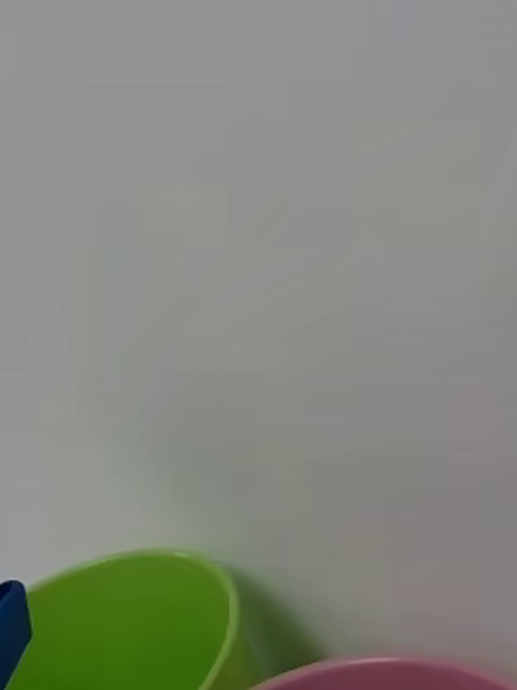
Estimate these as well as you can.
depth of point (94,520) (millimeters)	490
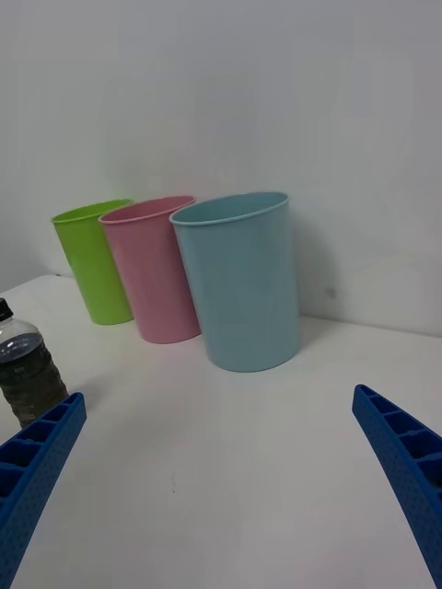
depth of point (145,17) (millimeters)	565
